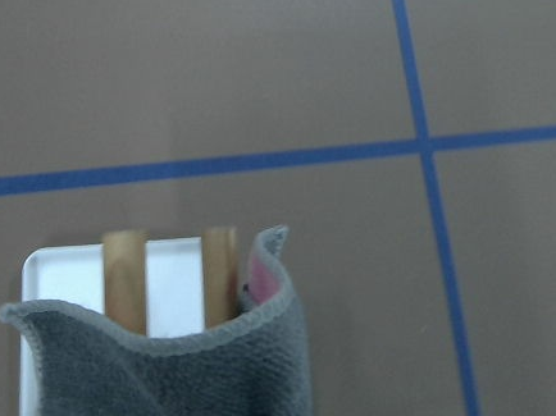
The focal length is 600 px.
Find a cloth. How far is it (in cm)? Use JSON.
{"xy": [229, 380], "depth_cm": 17.4}
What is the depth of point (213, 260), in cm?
24.0
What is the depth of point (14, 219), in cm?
32.0
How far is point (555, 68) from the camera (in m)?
0.449
